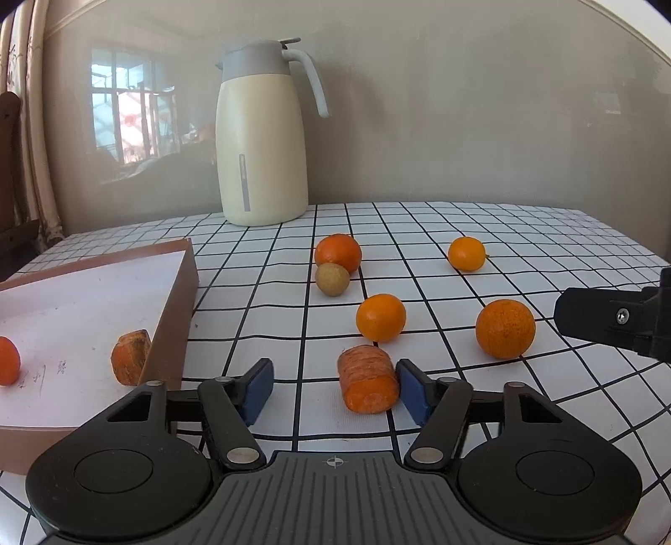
How much more depth does point (160, 92) have than point (533, 302), in cm?
20.2 centimeters
How much more depth does point (562, 111) have than point (243, 317), in cm?
21.0 centimeters
How much more depth does point (509, 112) have than point (482, 350), in cm?
27.1 centimeters
Is point (305, 84) out past 90 centimeters from the camera? Reply YES or NO.
NO
How far does point (243, 317) sit from point (305, 84), in cm?
42.3 centimeters
Could you work out the distance between point (482, 350) and point (160, 92), in cm?
63.8 centimeters
I'd like to know the distance between point (533, 302) and point (562, 111). (in cm)
52.9 centimeters
